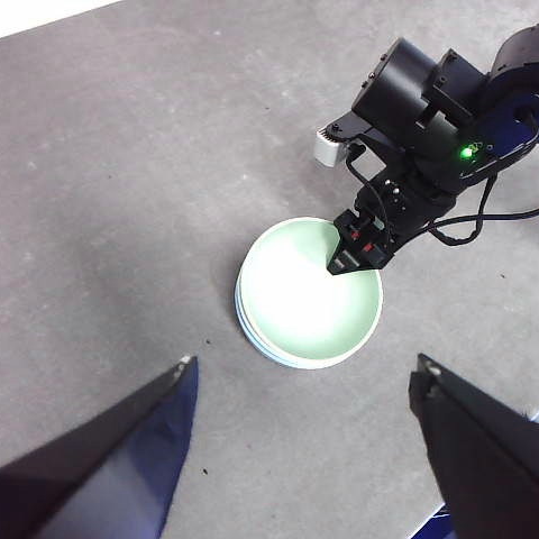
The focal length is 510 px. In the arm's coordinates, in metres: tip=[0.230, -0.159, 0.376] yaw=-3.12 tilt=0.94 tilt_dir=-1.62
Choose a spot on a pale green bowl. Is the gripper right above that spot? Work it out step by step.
Pale green bowl: at (313, 317)
Spot straight below the gripper: (264, 533)
Gap right in the picture ≈ 0.040 m
Gap up in the picture ≈ 0.191 m
Picture right, in the arm's axes = (cos(yaw), sin(yaw)) = (cos(-3.12), sin(-3.12)) = (-1.000, -0.022)
Picture up, in the arm's axes = (-sin(yaw), cos(yaw)) = (0.022, -1.000)
Move = gap right * picture right + gap up * picture up = 0.040 * (-1.000, -0.022) + 0.191 * (0.022, -1.000) = (-0.036, -0.192) m
Goal = tip + move = (0.230, -0.159) + (-0.036, -0.192) = (0.194, -0.351) m
Distance to move = sqrt((-0.036)^2 + (-0.192)^2) = 0.195 m
Lined up (within 0.02 m)? 0.195 >= 0.02, so no
